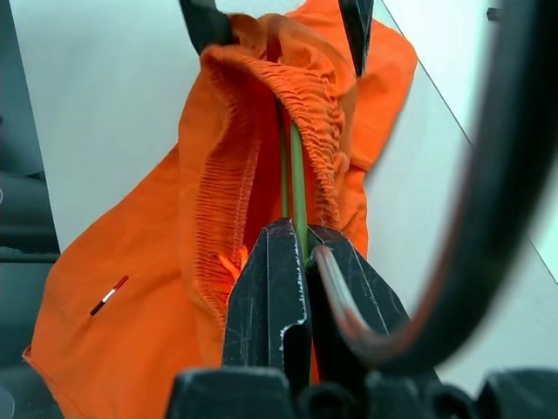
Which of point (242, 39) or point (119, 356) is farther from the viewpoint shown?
point (119, 356)

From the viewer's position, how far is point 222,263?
14.1 cm

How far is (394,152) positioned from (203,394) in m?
0.33

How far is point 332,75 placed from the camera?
5.17 inches

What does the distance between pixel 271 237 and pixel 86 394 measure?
0.24 meters

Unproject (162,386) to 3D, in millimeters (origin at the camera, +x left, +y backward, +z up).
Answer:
(78, -238, -124)

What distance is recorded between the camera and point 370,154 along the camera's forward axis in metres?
0.32

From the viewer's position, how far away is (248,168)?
0.461 feet

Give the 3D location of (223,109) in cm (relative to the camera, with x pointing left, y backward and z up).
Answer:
(2.1, -14.3, 4.1)

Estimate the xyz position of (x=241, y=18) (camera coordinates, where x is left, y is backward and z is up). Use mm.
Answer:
(14, -151, 83)

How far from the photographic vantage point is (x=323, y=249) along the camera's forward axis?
75 mm

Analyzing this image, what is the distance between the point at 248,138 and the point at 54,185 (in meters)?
0.23

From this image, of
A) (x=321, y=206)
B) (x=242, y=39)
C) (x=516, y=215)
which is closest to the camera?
(x=516, y=215)

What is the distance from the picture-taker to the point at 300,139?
0.10 metres

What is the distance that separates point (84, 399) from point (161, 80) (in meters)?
0.28

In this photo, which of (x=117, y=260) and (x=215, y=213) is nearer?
(x=215, y=213)

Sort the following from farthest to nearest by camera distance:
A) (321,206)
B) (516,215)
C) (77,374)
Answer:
(77,374) > (321,206) > (516,215)

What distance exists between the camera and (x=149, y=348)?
9.63 inches

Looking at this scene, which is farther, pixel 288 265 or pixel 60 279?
pixel 60 279

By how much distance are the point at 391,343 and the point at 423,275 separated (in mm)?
267

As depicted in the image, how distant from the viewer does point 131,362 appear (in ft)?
0.79

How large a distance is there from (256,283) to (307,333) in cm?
1.4

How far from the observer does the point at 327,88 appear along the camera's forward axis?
4.89 inches
